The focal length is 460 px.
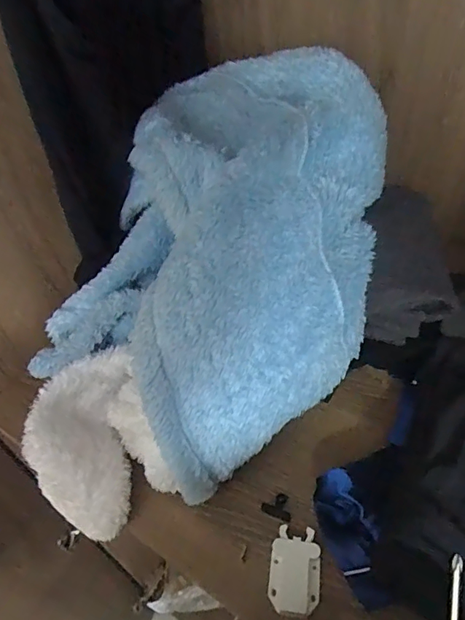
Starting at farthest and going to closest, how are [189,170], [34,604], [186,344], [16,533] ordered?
1. [34,604]
2. [16,533]
3. [189,170]
4. [186,344]

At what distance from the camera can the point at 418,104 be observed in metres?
0.58

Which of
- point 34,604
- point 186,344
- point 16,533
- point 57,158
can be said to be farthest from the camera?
point 34,604

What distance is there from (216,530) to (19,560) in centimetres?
41.1

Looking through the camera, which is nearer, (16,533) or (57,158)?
(57,158)

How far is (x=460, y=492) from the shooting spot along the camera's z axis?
364 mm

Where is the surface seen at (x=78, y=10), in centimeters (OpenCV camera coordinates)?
(-13.4, -25.9, 39.8)

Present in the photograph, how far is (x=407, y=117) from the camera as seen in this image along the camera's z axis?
1.956 ft

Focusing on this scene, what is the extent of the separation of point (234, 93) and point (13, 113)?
230 millimetres

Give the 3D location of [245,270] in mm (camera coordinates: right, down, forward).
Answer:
(10, -30, 355)

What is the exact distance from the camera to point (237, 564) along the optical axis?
0.41 metres

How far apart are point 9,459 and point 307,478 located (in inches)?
14.98

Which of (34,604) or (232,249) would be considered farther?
(34,604)

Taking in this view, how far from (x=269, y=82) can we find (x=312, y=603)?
0.49 m

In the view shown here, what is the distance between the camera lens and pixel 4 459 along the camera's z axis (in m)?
0.58

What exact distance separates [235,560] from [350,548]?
10.3 cm

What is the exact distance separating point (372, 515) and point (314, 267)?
0.23 meters

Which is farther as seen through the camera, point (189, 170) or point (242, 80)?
point (242, 80)

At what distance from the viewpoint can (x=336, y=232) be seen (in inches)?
16.24

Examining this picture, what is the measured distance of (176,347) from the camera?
1.176ft

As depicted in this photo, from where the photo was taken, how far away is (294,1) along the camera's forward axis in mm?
584

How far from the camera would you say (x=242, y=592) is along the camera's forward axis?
1.303ft

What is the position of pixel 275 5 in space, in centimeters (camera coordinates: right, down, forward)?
(5.6, -40.0, 60.2)
